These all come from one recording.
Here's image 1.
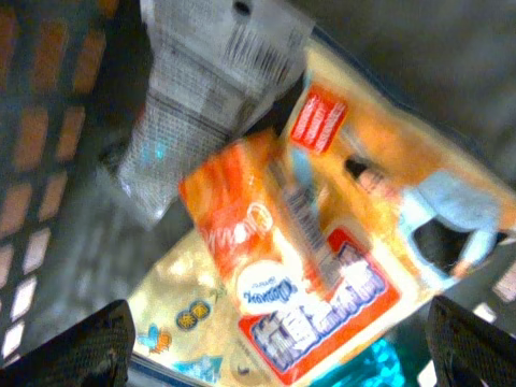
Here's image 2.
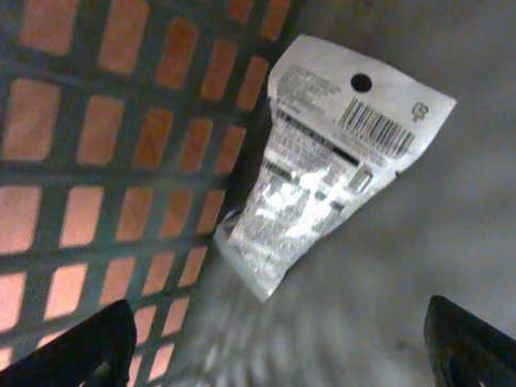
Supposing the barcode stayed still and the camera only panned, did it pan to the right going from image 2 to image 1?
yes
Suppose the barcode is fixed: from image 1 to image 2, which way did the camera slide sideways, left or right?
left
